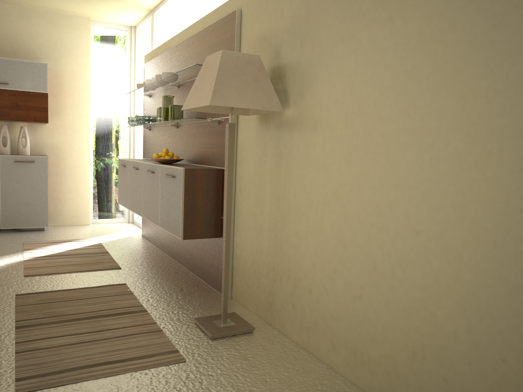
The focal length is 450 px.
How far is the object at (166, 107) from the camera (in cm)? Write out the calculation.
Opposite edges: (168, 95), (166, 120)
Physical size ~ 25.0 cm
Apparent size = sqrt((168 - 166)**2 + (120 - 95)**2) = 25 px
Depth = focal length * physical size / apparent size = 450 * 25.0 / 25 = 450.0 cm
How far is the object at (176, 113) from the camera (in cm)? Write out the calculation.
Opposite edges: (174, 104), (174, 120)
Physical size ~ 14.6 cm
Apparent size = 120 - 104 = 16 px
Depth = focal length * physical size / apparent size = 450 * 14.6 / 16 = 410.6 cm
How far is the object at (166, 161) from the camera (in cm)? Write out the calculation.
Opposite edges: (149, 158), (183, 160)
Physical size ~ 32.7 cm
Apparent size = sqrt((183 - 149)**2 + (160 - 158)**2) = 34 px
Depth = focal length * physical size / apparent size = 450 * 32.7 / 34 = 432.8 cm
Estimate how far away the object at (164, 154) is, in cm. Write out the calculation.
Opposite edges: (152, 156), (179, 157)
Physical size ~ 25.8 cm
Apparent size = sqrt((179 - 152)**2 + (157 - 156)**2) = 27 px
Depth = focal length * physical size / apparent size = 450 * 25.8 / 27 = 430.0 cm
